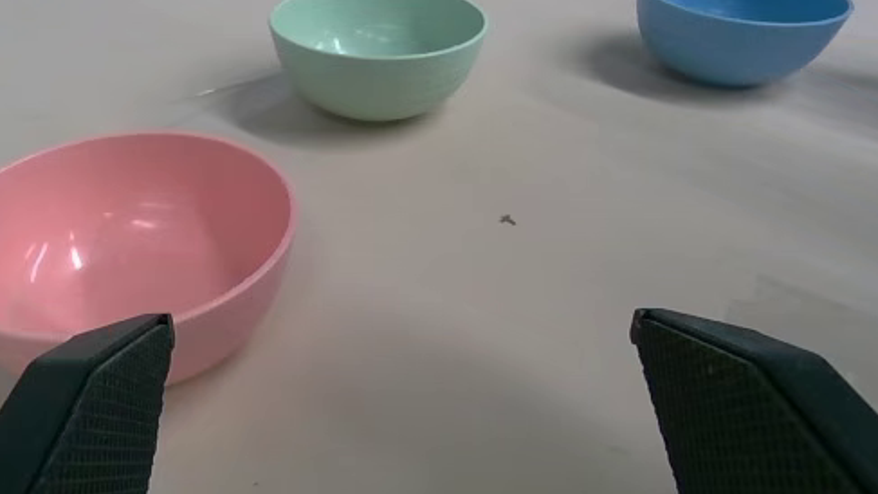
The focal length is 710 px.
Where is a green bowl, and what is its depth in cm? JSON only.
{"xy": [372, 36], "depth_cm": 47.3}
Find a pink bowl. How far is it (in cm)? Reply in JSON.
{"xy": [96, 233], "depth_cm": 30.4}
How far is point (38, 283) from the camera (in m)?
0.277
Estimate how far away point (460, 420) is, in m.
0.242
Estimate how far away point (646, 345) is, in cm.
9.9
